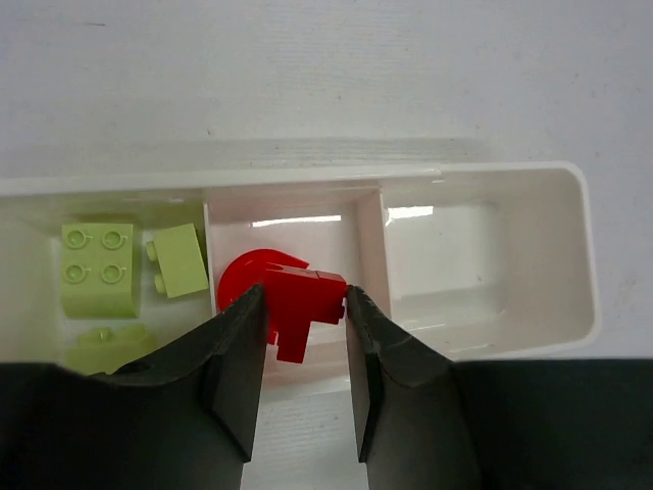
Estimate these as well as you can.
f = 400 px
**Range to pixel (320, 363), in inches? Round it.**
8 inches

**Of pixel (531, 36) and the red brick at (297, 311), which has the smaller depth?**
the red brick at (297, 311)

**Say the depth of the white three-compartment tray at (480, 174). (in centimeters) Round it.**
20 centimeters

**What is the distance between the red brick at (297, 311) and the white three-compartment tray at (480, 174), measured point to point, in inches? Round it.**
5 inches

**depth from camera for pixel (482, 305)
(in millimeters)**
258 millimeters

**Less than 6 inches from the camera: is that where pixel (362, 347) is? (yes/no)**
yes

